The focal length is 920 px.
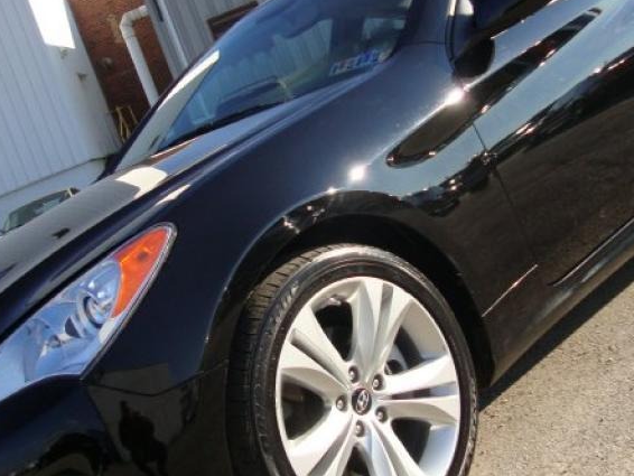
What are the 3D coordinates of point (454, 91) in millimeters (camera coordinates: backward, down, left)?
(-2495, -400, -373)

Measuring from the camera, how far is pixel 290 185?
2.13 m

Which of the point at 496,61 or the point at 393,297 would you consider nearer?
the point at 393,297

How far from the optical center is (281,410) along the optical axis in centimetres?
197

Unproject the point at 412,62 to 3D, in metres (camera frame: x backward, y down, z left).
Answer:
(-2.54, -0.49, -0.27)

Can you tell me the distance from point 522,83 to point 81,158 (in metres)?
18.0

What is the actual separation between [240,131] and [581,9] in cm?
121

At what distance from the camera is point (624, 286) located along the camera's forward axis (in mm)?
3457

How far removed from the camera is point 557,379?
2852mm

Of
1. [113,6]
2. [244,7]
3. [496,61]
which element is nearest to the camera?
[496,61]

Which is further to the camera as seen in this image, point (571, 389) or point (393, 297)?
point (571, 389)

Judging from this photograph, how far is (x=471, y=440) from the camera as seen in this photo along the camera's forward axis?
2.30m

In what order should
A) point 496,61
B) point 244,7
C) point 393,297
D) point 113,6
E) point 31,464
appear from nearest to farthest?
point 31,464, point 393,297, point 496,61, point 244,7, point 113,6

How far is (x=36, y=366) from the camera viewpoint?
1824mm

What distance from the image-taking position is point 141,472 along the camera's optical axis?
1796 mm

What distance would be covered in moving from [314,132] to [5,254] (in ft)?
3.15

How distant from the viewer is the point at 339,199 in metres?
2.16

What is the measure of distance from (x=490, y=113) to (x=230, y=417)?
1155mm

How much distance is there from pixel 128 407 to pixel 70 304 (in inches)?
10.6

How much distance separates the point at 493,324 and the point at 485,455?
0.38 m

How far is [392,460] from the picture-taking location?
211 cm

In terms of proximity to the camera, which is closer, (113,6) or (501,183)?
(501,183)

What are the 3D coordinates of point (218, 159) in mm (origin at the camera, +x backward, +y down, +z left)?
(-2277, -195, 244)
